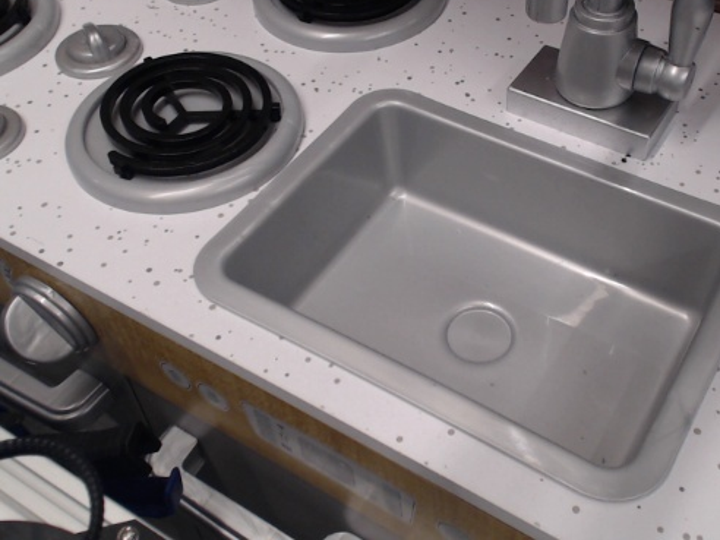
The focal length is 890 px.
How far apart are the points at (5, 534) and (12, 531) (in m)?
0.002
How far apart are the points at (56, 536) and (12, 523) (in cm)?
1.5
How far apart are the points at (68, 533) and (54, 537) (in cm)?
0.4
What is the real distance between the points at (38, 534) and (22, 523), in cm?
0.7
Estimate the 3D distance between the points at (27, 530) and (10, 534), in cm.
0.5
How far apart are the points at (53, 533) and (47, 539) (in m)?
0.002
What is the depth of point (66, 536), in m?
0.264
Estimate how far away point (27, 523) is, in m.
0.266
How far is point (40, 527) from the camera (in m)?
0.266
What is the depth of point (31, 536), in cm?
26.4
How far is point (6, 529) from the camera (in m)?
0.265
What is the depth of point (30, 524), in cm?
26.6
